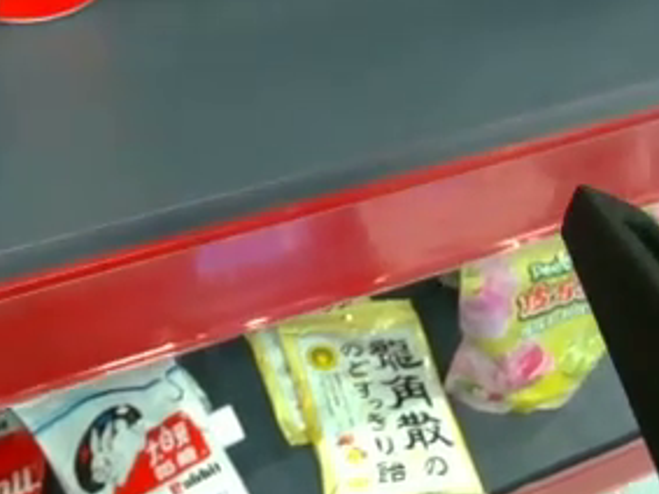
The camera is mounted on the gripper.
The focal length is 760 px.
**I'd like the distance from the camera to the white packet at <150, 476>.**
564 mm.

**Check whether the distance from the camera to the yellow-and-white packet at <380, 420> exceeds 1000 mm. (Y/N)**
N.

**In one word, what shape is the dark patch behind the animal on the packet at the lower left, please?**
Oval

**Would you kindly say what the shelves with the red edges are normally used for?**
They are used for holding and displaying goods.

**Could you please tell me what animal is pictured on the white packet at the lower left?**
A white rabbit

**Does the pink-and-green packet at <525, 329> sit beyond the 1000 mm mark from the camera? (Y/N)**
N.

**What distance separates the shelf at <243, 255> from the camera?**
249 mm.

